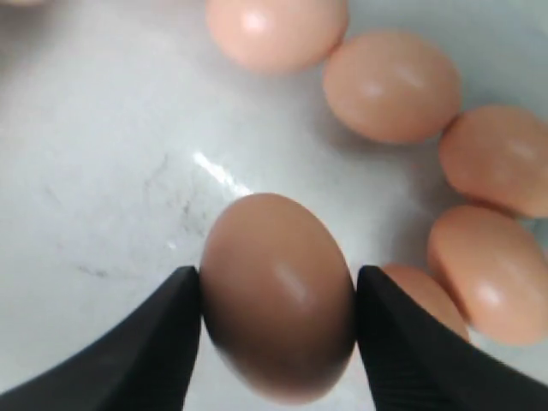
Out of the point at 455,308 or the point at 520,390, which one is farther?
the point at 455,308

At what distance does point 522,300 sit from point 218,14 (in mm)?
153

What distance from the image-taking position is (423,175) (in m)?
0.209

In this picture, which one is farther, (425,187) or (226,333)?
(425,187)

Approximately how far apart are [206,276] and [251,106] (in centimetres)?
10.3

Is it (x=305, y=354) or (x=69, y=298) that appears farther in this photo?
(x=69, y=298)

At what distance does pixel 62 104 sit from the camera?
0.181m

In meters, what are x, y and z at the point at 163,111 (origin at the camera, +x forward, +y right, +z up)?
(0.187, -0.048, 0.033)

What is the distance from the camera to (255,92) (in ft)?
0.636

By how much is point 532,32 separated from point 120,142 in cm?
22.4

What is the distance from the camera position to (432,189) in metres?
0.209

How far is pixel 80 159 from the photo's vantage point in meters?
0.180

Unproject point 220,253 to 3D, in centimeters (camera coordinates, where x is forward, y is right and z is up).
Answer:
(11.0, -1.4, -1.7)

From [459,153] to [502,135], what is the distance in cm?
1.7

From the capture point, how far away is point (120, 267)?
0.579ft

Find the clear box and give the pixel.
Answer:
[103, 170]

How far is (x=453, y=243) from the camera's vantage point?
0.167 m

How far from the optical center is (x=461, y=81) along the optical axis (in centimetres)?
22.2
